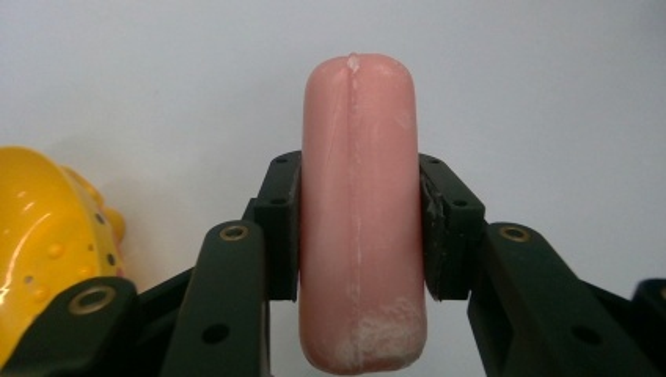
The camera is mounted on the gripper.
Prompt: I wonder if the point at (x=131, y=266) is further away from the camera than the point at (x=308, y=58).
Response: No

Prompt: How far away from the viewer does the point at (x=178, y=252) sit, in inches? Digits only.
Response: 7.9

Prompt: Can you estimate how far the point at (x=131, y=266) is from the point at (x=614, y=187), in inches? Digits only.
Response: 12.1

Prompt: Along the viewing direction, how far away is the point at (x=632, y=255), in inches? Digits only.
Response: 8.1

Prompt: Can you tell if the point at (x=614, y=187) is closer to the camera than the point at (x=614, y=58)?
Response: Yes

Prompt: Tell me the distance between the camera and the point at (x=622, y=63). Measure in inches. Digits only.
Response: 10.2

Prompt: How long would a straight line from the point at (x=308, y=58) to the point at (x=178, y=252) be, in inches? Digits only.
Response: 6.4

